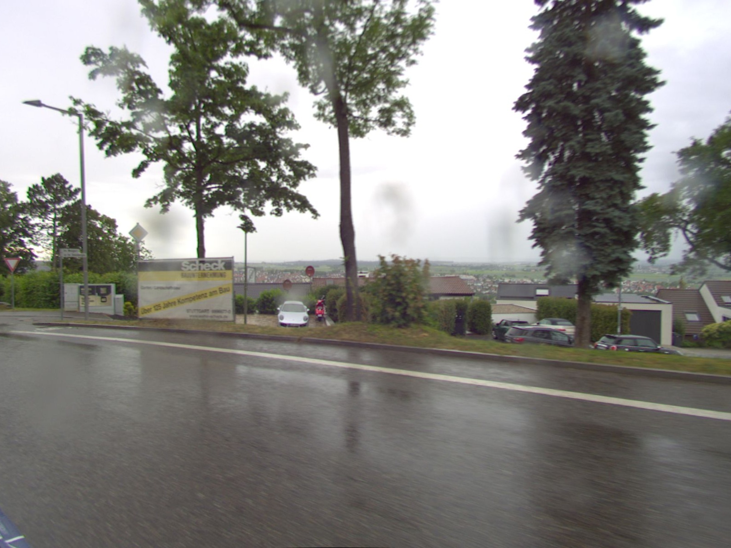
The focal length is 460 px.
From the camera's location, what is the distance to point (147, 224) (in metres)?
13.9

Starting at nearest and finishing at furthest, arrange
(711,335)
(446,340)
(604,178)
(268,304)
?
(446,340), (604,178), (268,304), (711,335)

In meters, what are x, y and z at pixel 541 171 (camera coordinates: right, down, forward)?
(5.24, -3.00, 13.96)

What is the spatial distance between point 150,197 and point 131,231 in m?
2.05

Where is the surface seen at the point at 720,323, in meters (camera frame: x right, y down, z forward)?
(25.78, 3.49, 34.83)

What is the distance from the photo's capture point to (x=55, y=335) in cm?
1181

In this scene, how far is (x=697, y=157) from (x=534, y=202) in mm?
4509

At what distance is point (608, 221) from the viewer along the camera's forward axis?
40.2ft

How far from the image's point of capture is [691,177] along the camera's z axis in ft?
48.2

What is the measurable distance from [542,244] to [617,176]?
2500mm

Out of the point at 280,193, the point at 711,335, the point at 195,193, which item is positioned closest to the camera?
the point at 195,193

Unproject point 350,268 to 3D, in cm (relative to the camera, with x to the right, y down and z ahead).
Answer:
(-36, -13, 1048)

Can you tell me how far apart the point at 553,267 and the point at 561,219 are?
133 centimetres

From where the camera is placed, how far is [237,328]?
10.9 meters

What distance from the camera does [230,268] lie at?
12.7 m

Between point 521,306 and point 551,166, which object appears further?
point 521,306

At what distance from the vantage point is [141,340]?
10148 mm

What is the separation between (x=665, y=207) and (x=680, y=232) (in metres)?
3.03

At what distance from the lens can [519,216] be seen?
47.2 feet

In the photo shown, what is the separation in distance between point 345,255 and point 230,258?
4036 mm

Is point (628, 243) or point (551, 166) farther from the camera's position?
point (551, 166)

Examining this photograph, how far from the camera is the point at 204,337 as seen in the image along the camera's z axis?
34.4ft

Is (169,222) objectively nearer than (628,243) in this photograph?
No
